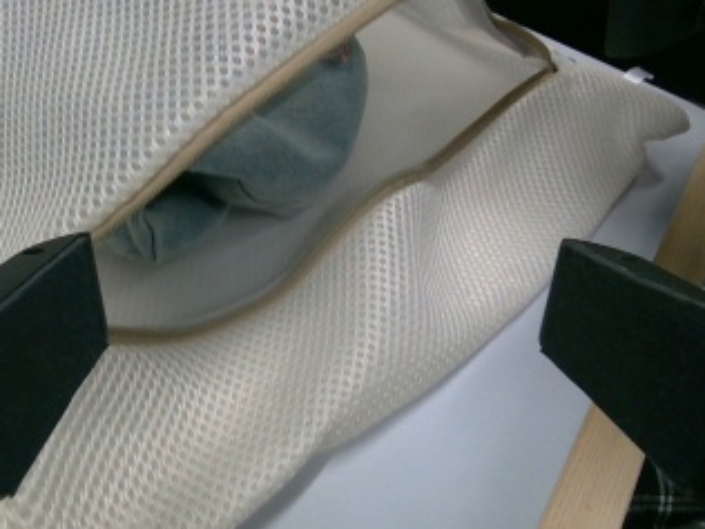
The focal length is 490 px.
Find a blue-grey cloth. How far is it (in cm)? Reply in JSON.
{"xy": [268, 168], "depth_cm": 17.3}
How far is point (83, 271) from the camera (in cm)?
9.0
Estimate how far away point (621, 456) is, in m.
0.194
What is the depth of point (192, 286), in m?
0.205
